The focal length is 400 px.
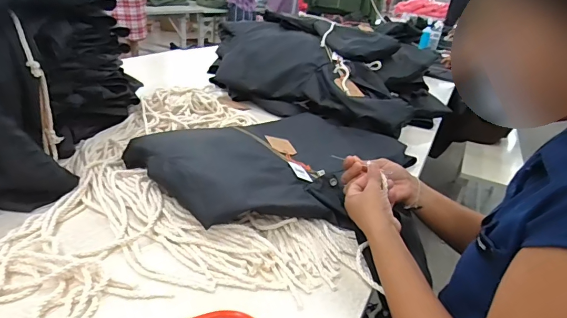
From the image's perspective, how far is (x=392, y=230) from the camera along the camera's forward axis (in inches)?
20.71

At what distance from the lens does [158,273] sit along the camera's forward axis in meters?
0.516

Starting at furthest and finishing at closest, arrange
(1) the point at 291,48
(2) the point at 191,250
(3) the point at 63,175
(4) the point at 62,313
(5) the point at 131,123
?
(1) the point at 291,48 → (5) the point at 131,123 → (3) the point at 63,175 → (2) the point at 191,250 → (4) the point at 62,313

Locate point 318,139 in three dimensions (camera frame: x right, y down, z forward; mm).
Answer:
(90, -51, 1030)

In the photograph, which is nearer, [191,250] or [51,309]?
[51,309]

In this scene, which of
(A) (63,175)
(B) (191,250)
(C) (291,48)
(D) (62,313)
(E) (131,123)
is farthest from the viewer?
(C) (291,48)

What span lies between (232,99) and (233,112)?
159mm

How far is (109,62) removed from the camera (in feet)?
2.752

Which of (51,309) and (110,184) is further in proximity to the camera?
(110,184)

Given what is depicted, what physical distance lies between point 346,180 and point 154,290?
33.8cm

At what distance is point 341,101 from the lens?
1040 mm

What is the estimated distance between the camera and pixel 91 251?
53.9cm

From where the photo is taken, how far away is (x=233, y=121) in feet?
3.287

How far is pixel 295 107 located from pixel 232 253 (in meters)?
0.647

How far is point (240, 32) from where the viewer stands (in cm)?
127.0

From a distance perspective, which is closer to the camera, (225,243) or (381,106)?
(225,243)

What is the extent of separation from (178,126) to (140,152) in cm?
18.0

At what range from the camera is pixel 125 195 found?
0.654 metres

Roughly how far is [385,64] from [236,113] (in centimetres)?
47.9

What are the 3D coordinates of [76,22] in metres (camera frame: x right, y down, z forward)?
(-0.383, -0.253, 0.734)

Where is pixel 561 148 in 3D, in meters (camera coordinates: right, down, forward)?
(0.277, -0.010, 0.399)

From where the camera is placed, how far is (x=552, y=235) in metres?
0.343

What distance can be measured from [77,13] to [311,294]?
24.57 inches
